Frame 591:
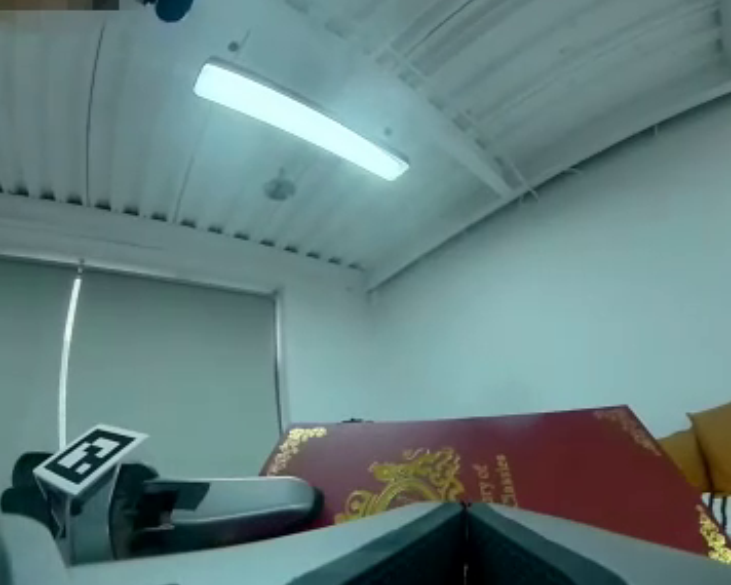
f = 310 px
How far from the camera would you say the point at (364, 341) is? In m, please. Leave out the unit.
3.27

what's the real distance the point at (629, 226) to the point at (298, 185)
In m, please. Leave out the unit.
2.33

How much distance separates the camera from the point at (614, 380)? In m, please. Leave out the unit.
1.36

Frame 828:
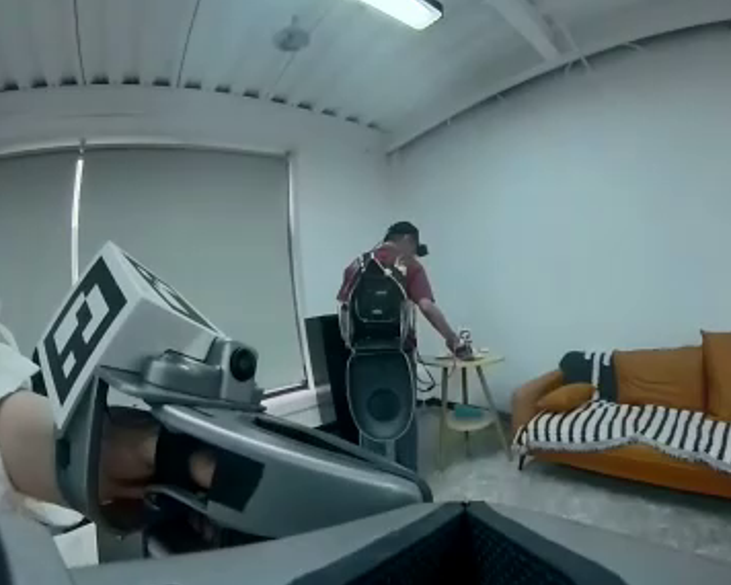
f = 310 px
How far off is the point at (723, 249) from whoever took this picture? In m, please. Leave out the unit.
0.90

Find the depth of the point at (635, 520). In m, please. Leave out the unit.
0.74

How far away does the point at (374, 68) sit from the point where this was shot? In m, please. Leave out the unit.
2.23

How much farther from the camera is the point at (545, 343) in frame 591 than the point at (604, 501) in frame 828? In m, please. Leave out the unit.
0.89

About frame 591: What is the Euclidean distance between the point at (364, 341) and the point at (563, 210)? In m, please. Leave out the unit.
2.27

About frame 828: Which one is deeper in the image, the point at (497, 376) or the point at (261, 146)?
point at (261, 146)

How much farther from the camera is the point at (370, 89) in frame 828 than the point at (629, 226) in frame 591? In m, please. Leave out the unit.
1.01

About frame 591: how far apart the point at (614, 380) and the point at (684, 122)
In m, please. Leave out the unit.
1.85

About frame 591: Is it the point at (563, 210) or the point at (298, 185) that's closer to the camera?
point at (563, 210)

